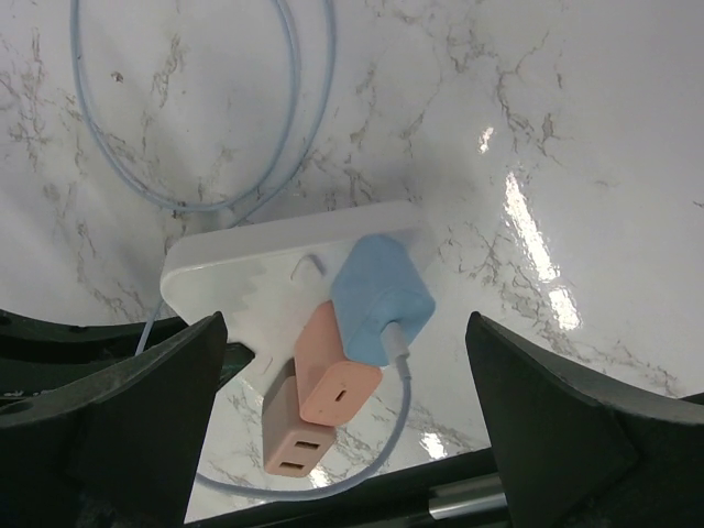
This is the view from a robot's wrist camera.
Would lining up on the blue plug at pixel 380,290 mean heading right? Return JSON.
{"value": true}

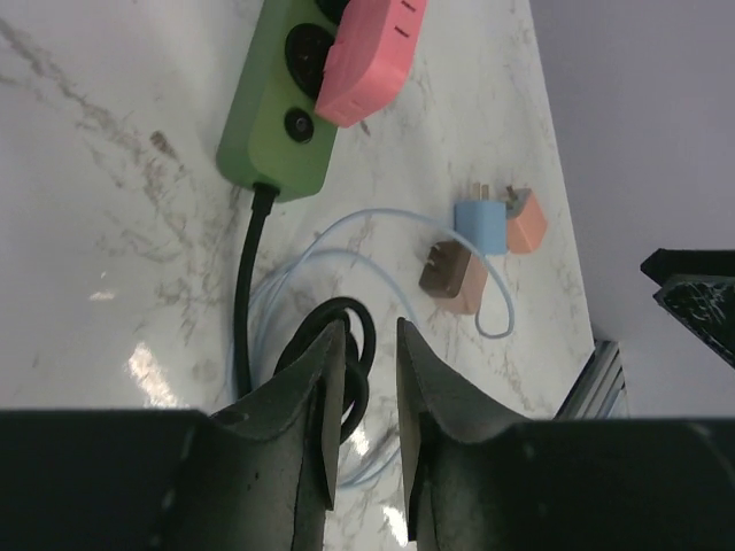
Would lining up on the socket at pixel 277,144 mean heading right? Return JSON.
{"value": false}

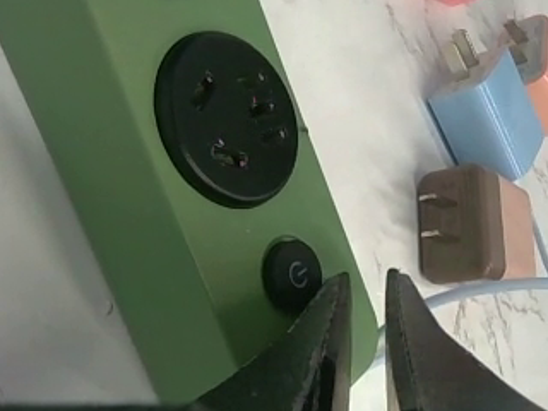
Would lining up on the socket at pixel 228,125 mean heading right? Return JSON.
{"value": false}

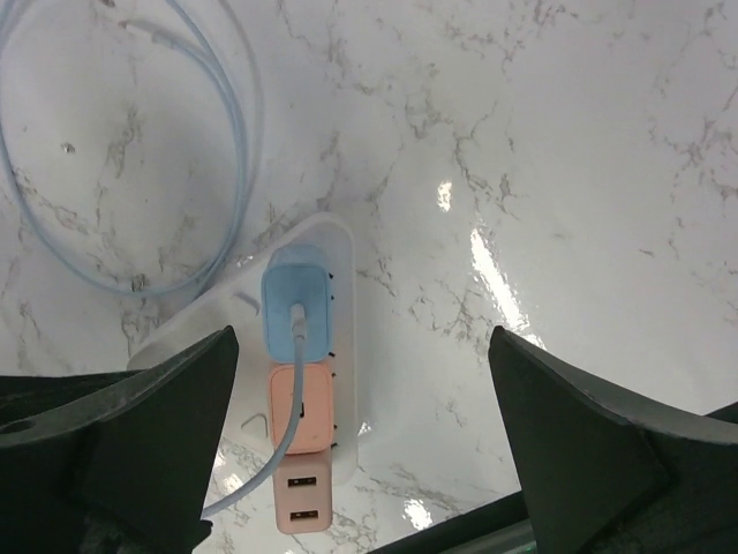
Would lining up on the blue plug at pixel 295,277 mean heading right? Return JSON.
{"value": false}

